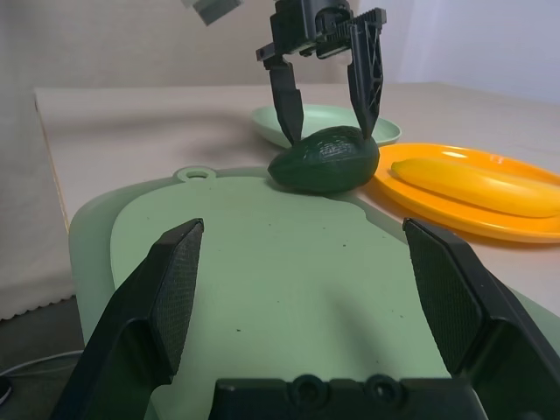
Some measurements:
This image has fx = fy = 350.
Which is the far one, pixel <464, 77> or pixel <69, 62>?
pixel <464, 77>
What distance is pixel <204, 43> from the camera at? Measure in centimeters.
89.2
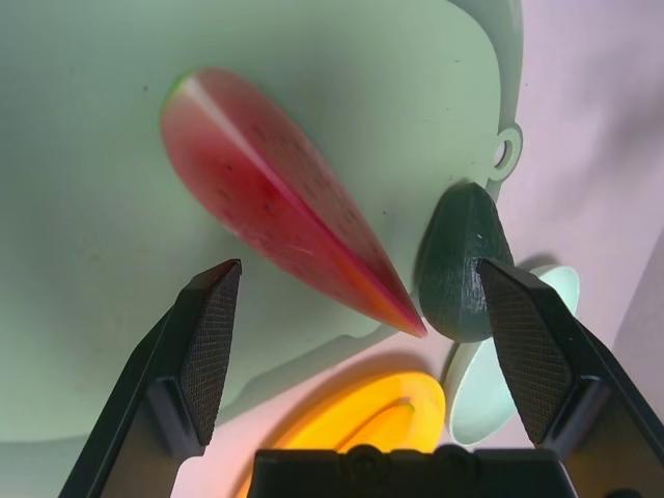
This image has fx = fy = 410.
Which is the far one, pixel <167, 76> or pixel <272, 409>?
pixel <272, 409>
What distance is pixel <228, 34> from the camera at? Measure in centimeters.
14.1
